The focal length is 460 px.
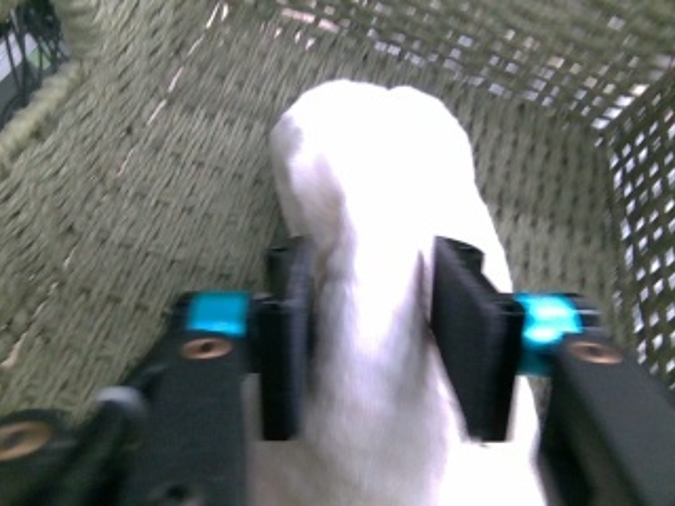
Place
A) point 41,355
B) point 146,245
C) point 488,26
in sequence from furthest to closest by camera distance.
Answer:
point 488,26 → point 146,245 → point 41,355

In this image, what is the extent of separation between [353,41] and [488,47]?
77 mm

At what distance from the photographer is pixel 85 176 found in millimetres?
170

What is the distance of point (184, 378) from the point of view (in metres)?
0.06

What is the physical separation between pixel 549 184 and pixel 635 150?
5.4cm

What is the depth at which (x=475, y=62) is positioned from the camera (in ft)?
0.88

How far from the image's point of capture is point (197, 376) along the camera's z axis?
0.208ft

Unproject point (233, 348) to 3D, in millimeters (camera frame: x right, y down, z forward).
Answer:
(-16, 15, 70)

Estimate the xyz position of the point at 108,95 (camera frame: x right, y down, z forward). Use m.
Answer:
(-0.083, -0.057, 0.164)

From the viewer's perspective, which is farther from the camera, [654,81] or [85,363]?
[654,81]

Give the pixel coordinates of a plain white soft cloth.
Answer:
(376, 317)

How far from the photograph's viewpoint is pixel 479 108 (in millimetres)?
271

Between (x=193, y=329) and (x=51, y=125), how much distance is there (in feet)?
0.32

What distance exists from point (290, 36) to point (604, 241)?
0.21 metres

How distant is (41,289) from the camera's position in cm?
16.3

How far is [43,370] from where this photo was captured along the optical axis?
154mm

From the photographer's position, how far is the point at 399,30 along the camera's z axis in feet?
0.85

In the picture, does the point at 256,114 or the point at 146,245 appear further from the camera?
the point at 256,114
